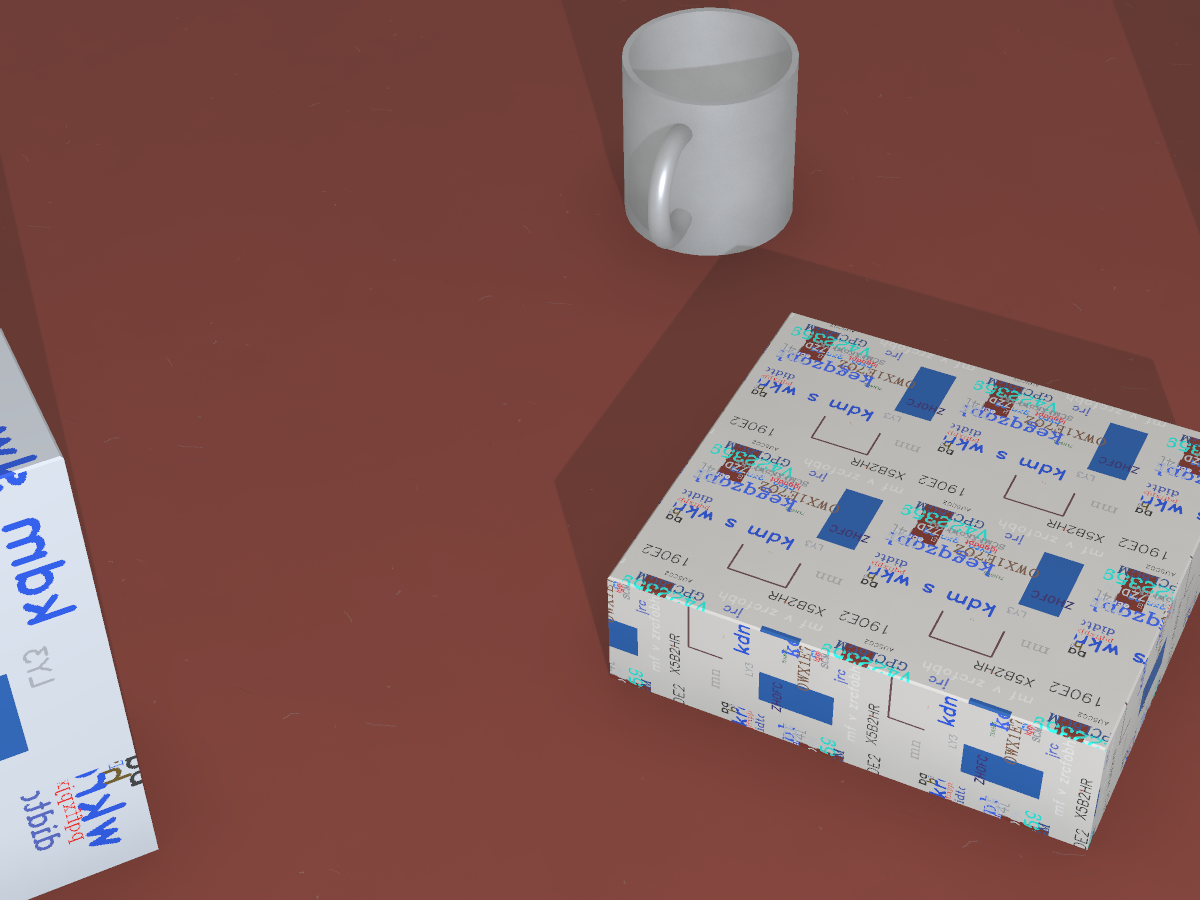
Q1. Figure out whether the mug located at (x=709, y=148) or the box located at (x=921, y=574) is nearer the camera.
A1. The box.

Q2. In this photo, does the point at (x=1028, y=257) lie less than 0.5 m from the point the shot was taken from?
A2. No.

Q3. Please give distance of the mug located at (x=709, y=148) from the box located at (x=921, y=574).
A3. 0.271 m.

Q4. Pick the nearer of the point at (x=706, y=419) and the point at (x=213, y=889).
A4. The point at (x=213, y=889).

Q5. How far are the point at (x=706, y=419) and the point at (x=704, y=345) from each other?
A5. 0.049 m.

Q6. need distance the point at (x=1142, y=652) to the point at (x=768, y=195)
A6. 0.334 m.

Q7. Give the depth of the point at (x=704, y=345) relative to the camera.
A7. 1.042 m.

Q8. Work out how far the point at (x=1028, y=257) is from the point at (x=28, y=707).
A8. 0.527 m.

